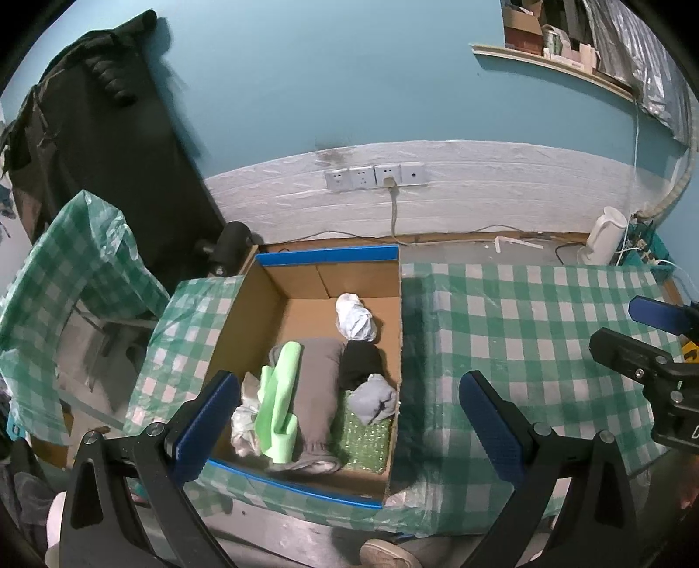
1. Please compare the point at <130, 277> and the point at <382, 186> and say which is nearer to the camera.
Of the point at <130, 277> and the point at <382, 186>, the lower depth value goes to the point at <130, 277>.
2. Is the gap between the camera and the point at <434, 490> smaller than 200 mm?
no
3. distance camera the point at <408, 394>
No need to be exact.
The estimated depth of the point at <408, 394> from the camera is 336 mm.
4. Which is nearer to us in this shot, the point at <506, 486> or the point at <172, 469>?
Weighing the point at <506, 486> against the point at <172, 469> for camera distance, the nearer is the point at <172, 469>.
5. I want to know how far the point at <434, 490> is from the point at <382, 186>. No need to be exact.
Between the point at <434, 490> and the point at <382, 186>, the distance is 881 mm.
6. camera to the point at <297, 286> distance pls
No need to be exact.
The point at <297, 286> sits 454 mm from the camera.
